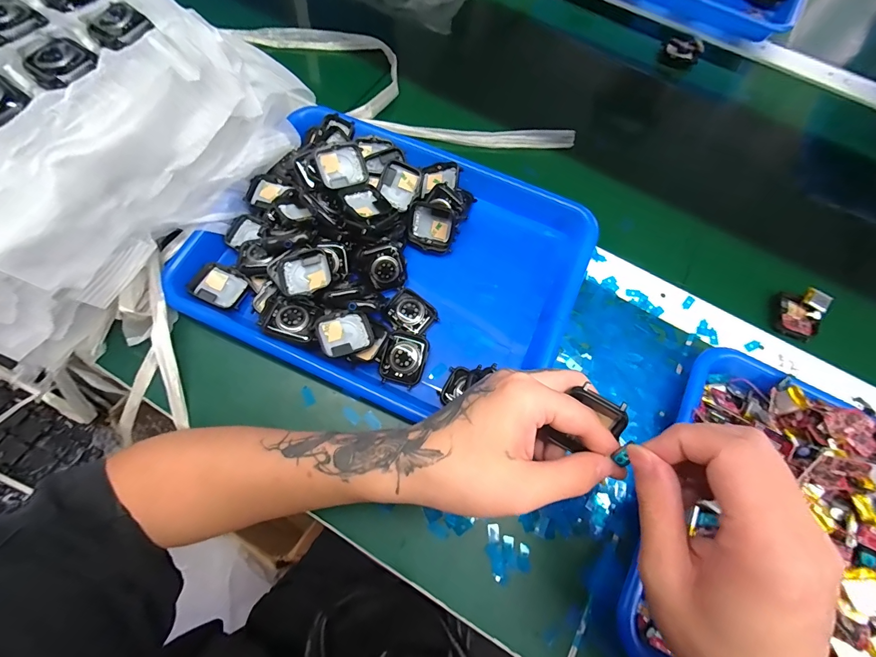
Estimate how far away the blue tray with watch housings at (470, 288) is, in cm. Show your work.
Opposite edges: (195, 232), (546, 367)
Real span ≈ 34.5 cm
Span in pixels = sqrt((546 - 195)^2 + (367 - 232)^2) = 376 px
Focal length ≈ 370 px
Depth = focal length * real span / span in pixels = 370 * 34.5 / 376 = 33.9 cm
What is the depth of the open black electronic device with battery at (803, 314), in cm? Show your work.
Opposite edges: (773, 301), (833, 301)
Real span ≈ 5.8 cm
Span in pixels = 833 - 773 = 60 px
Depth = focal length * real span / span in pixels = 370 * 5.8 / 60 = 35.8 cm
